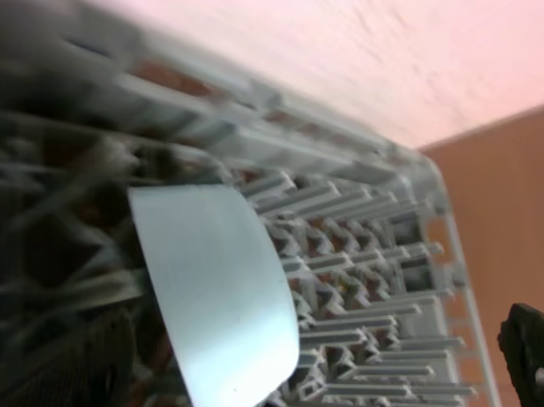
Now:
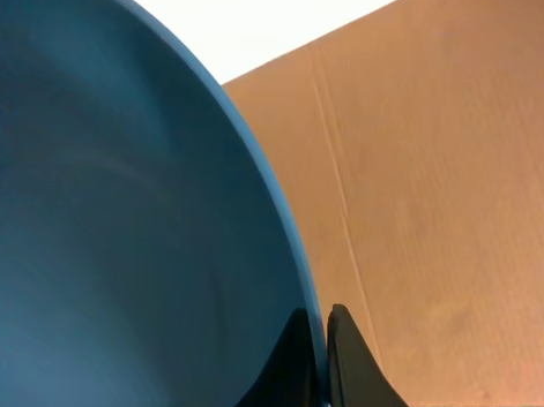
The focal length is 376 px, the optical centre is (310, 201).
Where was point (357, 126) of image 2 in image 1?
[543, 178]
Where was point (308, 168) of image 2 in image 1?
[502, 206]
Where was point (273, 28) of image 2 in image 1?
[485, 115]
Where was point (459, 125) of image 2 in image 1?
out of view
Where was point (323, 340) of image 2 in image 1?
on the gripper
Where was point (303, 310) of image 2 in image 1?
on the gripper
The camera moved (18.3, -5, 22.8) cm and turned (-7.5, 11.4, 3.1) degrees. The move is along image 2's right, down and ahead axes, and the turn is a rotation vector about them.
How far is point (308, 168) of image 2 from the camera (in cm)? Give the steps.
In image 1: (502, 206)
Lens distortion: small
With the camera's turn undone = (502, 206) rotated by (7.5, -11.4, -3.1) degrees = (415, 150)
Disparity in x = 415 - 308 = 107 px
Pixels from centre = 415 - 310 = 105 px
Depth = (focal length × move right - pixels from centre × move ahead) / disparity = (376 × 18.3 - 105 × 22.8) / 107 = (6880.8 - 2394) / 107 = 4486.8 / 107 = 41.9 cm
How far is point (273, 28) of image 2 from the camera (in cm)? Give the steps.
In image 1: (485, 115)
Lens distortion: small
With the camera's turn undone = (485, 115) rotated by (7.5, -11.4, -3.1) degrees = (400, 62)
Disparity in x = 400 - 273 = 127 px
Pixels from centre = 400 - 310 = 90 px
Depth = (focal length × move right - pixels from centre × move ahead) / disparity = (376 × 18.3 - 90 × 22.8) / 127 = (6880.8 - 2052) / 127 = 4828.8 / 127 = 38.0 cm
